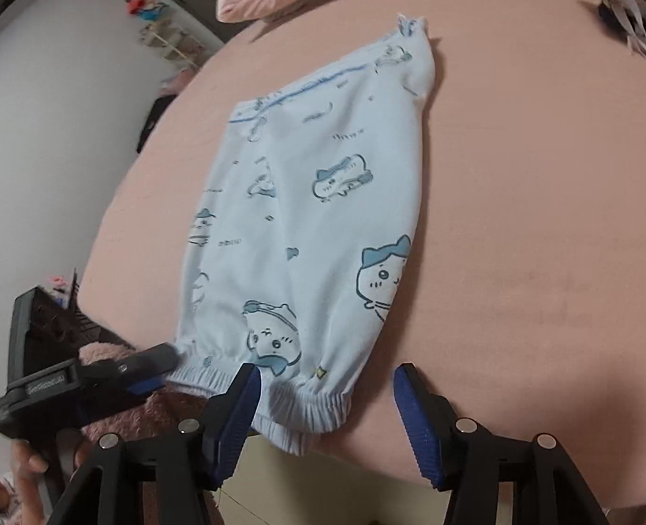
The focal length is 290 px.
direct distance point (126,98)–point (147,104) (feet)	0.7
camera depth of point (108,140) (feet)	5.5
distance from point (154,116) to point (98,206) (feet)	2.7
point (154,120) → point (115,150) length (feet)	1.3
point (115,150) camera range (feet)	5.7
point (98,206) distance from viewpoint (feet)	5.6
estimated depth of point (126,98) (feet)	5.5
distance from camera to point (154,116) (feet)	5.8
